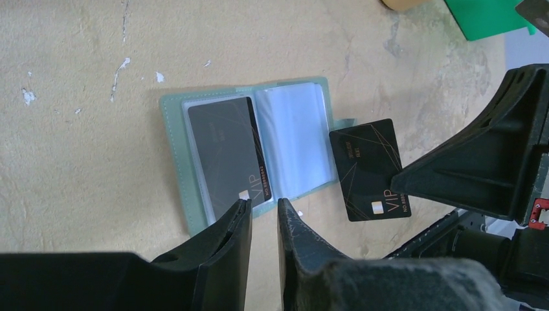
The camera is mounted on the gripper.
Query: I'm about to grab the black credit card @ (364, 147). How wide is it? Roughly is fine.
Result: 5 centimeters
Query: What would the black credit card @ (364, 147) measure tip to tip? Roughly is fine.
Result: 8 centimeters
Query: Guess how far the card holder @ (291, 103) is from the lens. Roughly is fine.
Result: 24 centimeters
